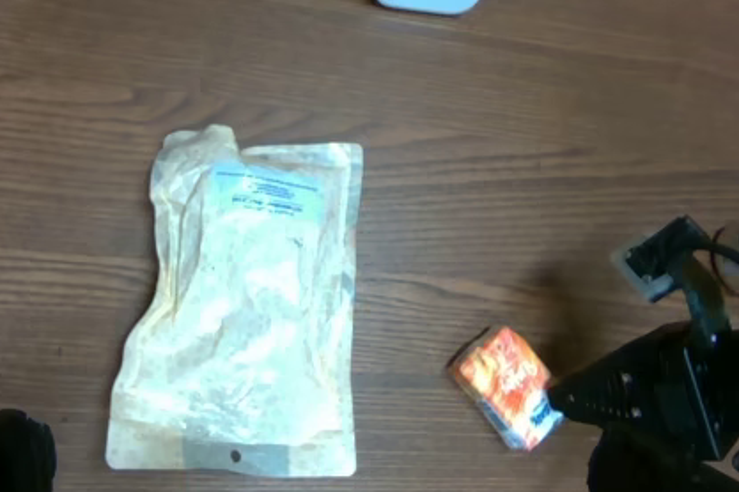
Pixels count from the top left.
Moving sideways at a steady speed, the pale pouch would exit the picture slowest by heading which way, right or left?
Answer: Right.
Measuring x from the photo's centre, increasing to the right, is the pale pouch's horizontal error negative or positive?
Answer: Negative.
